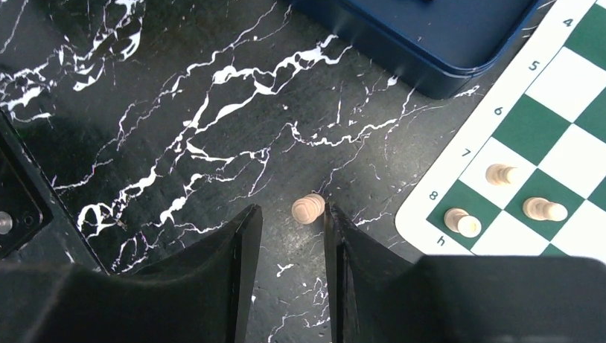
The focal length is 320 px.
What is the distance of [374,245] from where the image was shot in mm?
93

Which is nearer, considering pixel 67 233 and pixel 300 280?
pixel 300 280

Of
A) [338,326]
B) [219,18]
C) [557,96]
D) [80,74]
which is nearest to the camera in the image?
[338,326]

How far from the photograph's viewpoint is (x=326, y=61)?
0.245 metres

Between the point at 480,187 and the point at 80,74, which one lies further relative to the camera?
the point at 80,74

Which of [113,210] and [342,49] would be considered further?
[113,210]

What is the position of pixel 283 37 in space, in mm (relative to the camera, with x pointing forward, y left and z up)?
(251, 15, 104)

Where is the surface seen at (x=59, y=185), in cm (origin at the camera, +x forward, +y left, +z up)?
(28.5, 21.5, -1.2)

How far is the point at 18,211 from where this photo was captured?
11.32 inches

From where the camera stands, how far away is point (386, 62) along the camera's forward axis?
0.729ft

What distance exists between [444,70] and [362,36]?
6.0 centimetres

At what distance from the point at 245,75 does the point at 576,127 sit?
23.9cm

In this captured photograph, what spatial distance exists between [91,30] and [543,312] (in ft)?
1.157

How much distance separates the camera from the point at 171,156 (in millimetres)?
267

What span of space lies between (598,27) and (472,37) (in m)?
0.079

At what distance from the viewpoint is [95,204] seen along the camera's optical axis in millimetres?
279

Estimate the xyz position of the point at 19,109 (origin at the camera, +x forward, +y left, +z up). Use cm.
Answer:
(29.3, 25.7, 5.7)

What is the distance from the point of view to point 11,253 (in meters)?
0.293

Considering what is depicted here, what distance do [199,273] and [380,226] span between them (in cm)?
18.6

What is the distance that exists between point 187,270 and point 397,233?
0.621 feet

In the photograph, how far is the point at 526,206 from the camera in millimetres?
214

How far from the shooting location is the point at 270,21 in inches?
9.95

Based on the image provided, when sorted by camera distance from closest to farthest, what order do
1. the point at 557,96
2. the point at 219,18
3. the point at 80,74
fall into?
the point at 557,96, the point at 219,18, the point at 80,74
